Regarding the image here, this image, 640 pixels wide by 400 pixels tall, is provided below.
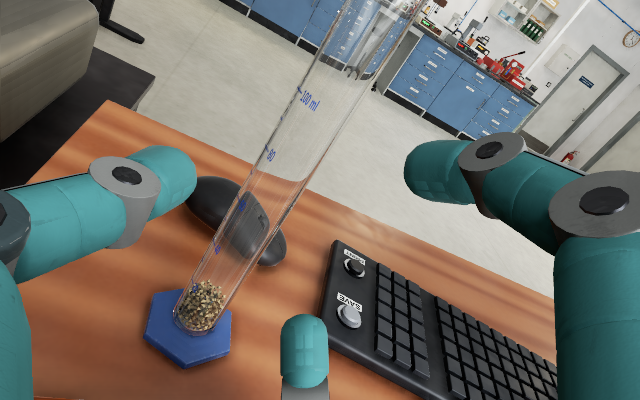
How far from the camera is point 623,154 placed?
308.85 inches

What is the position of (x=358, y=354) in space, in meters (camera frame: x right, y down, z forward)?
(0.031, 0.126, 0.337)

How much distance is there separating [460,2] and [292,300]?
7.80 metres

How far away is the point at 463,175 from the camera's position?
129 millimetres

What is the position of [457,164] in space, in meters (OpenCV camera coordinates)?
(0.044, -0.011, 0.131)

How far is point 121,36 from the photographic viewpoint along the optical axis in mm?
2433

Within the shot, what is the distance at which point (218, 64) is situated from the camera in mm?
2921

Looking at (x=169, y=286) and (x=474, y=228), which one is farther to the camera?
(x=474, y=228)

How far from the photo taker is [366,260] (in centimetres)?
44.9

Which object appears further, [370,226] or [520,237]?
[520,237]

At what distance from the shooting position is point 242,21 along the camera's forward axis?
4.23 m

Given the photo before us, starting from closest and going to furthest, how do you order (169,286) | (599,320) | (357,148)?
(599,320) → (169,286) → (357,148)

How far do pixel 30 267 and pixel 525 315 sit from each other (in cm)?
62.8

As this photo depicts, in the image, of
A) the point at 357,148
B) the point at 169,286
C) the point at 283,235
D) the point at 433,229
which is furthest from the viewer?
the point at 357,148

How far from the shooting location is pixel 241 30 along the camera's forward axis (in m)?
3.94

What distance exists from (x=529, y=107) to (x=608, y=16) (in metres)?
3.73

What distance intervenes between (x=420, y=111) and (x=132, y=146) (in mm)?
5188

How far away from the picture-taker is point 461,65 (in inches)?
193.08

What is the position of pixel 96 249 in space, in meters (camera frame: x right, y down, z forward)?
(-0.059, 0.013, 0.109)

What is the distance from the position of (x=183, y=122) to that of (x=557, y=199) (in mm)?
2117

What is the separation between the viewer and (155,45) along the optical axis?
102.12 inches

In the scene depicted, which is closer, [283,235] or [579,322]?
[579,322]

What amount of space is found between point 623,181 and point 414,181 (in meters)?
0.07
